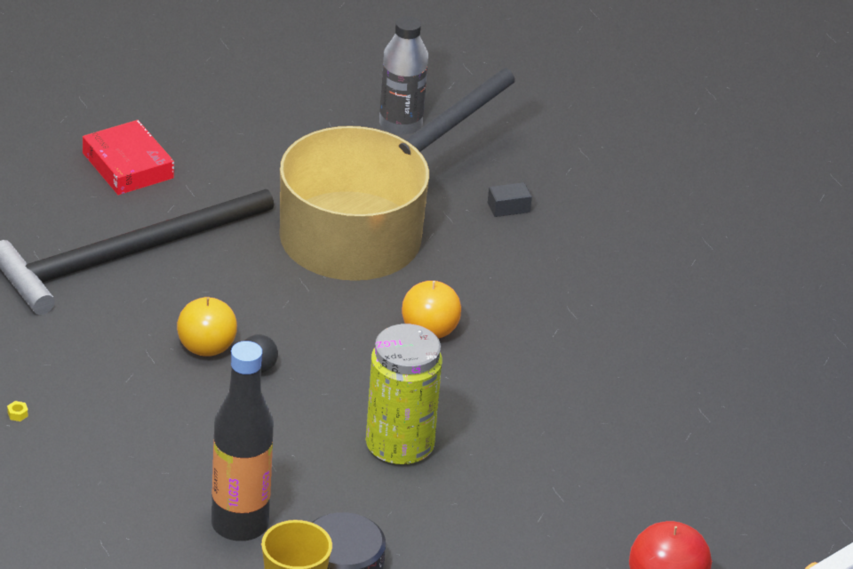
For the bottle at (403, 79), the width is 0.05 m.
The estimated length of the jar is 0.15 m.
The jar appears at a camera distance of 3.25 m.
A gripper closing on the jar needs an opening of about 0.07 m.
The z-distance from the camera to the bottle at (403, 79) is 3.73 m.
Measured from the camera, the can is 3.17 m away.
